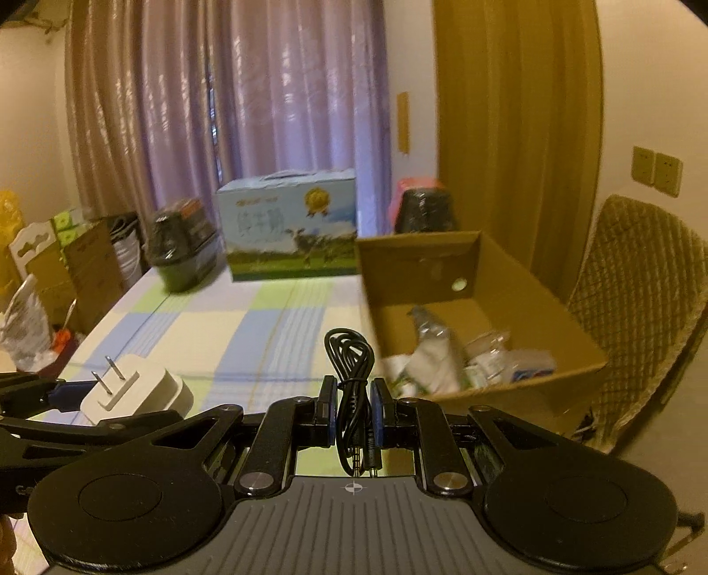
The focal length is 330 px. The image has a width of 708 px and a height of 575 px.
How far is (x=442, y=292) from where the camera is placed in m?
0.56

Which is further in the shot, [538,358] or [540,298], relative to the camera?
[540,298]

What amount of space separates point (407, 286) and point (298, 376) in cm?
23.8

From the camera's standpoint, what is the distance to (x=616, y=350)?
619 millimetres

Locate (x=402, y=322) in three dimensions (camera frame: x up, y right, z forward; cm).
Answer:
(-2.6, 8.0, 53.3)

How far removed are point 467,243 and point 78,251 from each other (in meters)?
1.36

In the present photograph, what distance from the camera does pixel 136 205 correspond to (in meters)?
1.45

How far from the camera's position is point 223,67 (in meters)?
1.17

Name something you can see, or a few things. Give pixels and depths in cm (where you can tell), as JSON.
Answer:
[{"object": "coiled black cable", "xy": [350, 354]}, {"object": "milk carton", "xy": [288, 226], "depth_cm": 61.8}, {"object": "open cardboard box", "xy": [531, 310], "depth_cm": 37.7}]

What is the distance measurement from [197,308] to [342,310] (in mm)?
290

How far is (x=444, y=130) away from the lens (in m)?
0.67

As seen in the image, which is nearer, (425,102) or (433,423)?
(433,423)

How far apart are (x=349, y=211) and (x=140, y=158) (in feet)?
4.70

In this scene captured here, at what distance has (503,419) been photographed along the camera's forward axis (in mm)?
80

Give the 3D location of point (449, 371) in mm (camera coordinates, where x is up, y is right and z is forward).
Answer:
(-67, 99, 324)

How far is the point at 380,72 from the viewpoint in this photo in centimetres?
122.1

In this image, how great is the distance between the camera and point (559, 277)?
88.8 cm

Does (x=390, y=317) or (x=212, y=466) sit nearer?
(x=212, y=466)
